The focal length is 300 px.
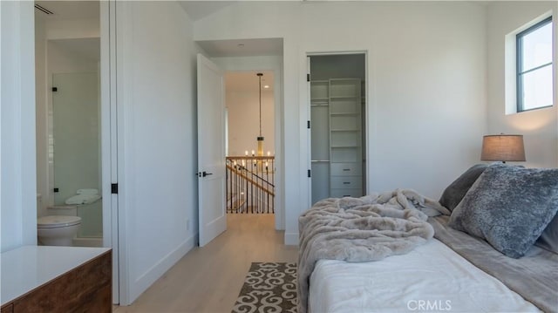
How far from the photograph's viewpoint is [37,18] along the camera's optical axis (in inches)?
135

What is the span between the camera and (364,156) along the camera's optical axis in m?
5.20

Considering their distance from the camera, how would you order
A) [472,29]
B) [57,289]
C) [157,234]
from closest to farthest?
1. [57,289]
2. [157,234]
3. [472,29]

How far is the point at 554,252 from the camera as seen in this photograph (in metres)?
1.32

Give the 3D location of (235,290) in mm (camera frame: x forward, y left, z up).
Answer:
(2426, 350, -1089)

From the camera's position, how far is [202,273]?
2.80 meters

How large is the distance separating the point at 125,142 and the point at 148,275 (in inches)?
45.3

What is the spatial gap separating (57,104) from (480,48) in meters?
5.14

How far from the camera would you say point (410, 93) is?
140 inches

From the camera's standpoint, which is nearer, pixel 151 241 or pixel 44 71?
pixel 151 241

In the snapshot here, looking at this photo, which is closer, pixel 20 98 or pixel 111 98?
pixel 20 98

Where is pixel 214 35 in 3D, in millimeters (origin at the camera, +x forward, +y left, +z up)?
(3771, 819, 1528)

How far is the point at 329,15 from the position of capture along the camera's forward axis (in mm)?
3617

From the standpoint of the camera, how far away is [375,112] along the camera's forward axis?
359 cm

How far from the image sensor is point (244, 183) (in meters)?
6.95

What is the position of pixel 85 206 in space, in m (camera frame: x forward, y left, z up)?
(3.74, 2.42, -0.62)

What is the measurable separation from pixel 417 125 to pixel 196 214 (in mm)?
2909

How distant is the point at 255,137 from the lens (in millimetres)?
8547

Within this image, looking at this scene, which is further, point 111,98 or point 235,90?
point 235,90

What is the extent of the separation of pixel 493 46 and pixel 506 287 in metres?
3.36

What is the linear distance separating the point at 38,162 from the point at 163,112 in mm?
1916

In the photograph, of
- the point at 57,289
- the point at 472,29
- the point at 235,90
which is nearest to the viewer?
the point at 57,289

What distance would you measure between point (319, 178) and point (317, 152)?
465 mm
